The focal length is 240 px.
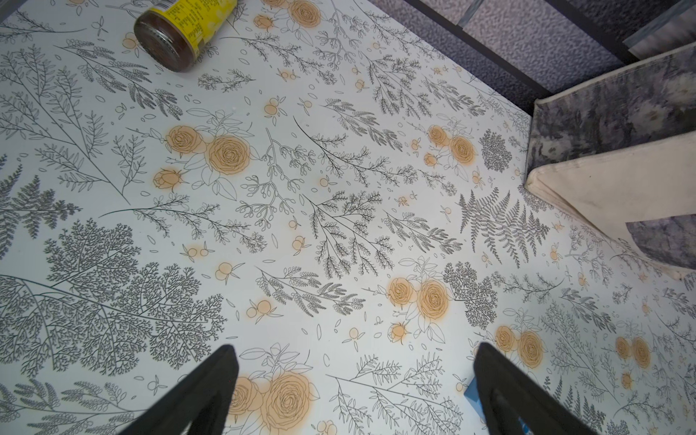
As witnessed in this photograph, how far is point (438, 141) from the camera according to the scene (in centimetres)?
32.7

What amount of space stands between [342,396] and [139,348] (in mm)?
172

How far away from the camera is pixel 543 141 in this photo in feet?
1.216

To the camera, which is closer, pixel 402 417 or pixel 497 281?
pixel 402 417

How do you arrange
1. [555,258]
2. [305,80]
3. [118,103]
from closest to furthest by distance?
[118,103] < [305,80] < [555,258]

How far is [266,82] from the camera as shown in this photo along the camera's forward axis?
0.883 feet

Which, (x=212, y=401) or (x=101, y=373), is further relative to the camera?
(x=101, y=373)

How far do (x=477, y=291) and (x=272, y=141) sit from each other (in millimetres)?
286

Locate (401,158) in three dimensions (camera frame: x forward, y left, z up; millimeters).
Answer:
(303, -62, 67)

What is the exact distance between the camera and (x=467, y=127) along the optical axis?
0.349 m

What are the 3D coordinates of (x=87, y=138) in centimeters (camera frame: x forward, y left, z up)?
(20.8, 22.5, 6.2)

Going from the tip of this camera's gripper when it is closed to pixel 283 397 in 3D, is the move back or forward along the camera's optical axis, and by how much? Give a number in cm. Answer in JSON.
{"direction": "forward", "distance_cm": 11.6}

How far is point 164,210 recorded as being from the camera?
0.214m

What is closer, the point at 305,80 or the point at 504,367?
the point at 504,367

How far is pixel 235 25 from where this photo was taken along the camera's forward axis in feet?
0.892

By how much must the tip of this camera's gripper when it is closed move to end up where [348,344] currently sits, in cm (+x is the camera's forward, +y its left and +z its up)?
(14.2, 0.3, -6.7)

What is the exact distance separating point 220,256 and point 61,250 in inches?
4.36

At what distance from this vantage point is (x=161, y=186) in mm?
217

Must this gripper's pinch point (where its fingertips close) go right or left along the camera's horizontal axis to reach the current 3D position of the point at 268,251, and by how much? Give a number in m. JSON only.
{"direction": "left", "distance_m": 0.079}

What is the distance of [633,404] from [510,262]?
25.6 cm

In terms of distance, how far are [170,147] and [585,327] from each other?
0.543 m

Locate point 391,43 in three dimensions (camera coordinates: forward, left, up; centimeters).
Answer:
(33.8, -5.5, 22.3)

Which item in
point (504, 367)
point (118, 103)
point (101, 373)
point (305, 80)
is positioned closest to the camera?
point (504, 367)

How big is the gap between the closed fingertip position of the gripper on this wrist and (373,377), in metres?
0.173

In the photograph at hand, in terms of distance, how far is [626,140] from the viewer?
30.4cm

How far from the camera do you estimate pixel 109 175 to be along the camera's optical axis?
0.678 ft

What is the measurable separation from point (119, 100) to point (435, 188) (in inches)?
13.19
